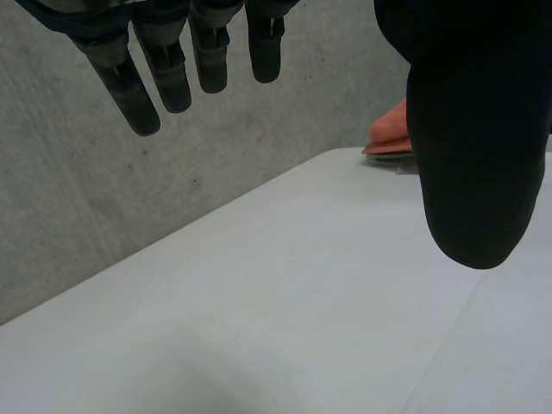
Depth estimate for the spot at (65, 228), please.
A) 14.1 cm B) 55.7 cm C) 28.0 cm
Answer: B) 55.7 cm
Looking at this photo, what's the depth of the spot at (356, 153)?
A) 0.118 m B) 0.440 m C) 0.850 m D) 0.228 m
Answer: C) 0.850 m
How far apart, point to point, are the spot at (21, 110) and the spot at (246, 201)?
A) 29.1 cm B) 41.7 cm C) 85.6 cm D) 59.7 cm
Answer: B) 41.7 cm
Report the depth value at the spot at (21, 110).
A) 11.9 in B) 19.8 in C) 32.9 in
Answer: B) 19.8 in
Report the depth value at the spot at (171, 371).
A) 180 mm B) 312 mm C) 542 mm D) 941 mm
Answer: B) 312 mm
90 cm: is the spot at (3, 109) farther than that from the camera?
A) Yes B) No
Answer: B) No
